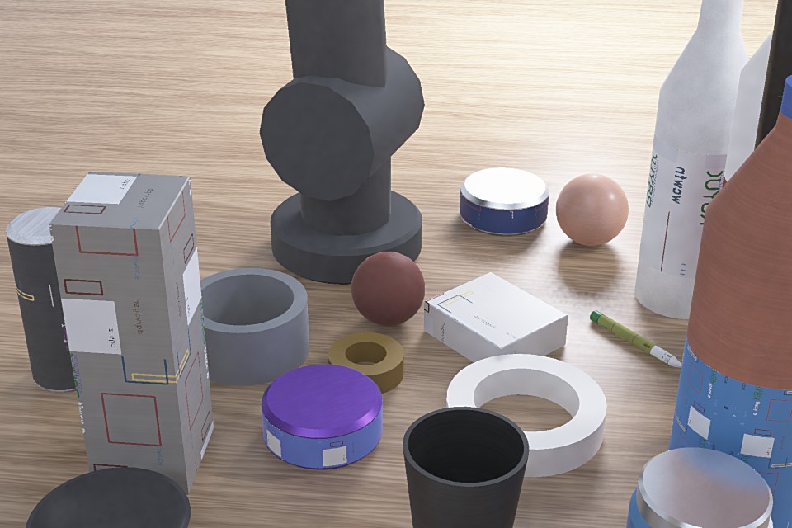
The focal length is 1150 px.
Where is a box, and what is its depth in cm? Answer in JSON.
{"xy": [494, 320], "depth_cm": 90.7}
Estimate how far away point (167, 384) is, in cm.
72.7
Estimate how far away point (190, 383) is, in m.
0.762
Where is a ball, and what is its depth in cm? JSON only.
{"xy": [388, 289], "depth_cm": 91.6}
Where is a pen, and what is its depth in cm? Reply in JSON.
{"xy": [634, 339], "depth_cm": 92.3}
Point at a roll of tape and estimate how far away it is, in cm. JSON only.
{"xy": [546, 384], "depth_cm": 86.1}
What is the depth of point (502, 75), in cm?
146.0
